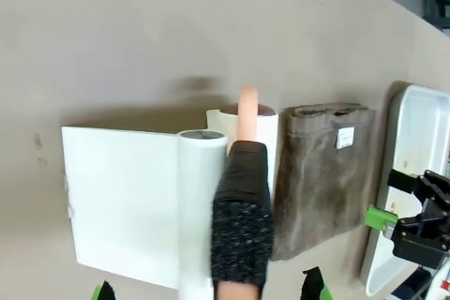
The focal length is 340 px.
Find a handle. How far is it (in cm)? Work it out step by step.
Location: (241, 230)
Opposite edges: (211, 226), (272, 229)
Span in the image = √((272 − 211)² + (229 − 226)²) = 61 px
Real span ≈ 2.0 cm
Distance = focal length × real span ÷ span in the image = 340 × 2.0 ÷ 61 = 11.1 cm
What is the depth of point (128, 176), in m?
0.20
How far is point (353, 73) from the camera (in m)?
0.36
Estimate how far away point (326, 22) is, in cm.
31.0
